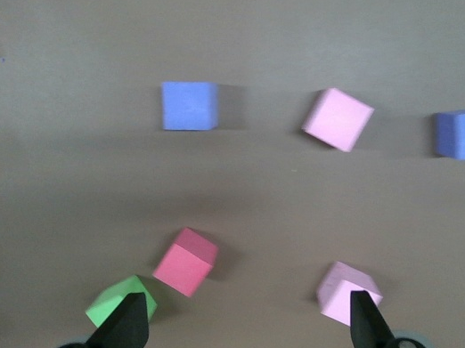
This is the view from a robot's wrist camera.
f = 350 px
- If the frame were rotated by one half-turn, where would the green block seen at (110,297) sit relative to the pink cube seen at (187,262), left or right?
= right
- To line the green block seen at (110,297) up vertically with the pink block seen at (338,119) in the picture, must the green block seen at (110,297) slide to the right?
= yes
- Which side of the pink block seen at (338,119) is the pink cube seen at (187,262) not on, left or right?
= right
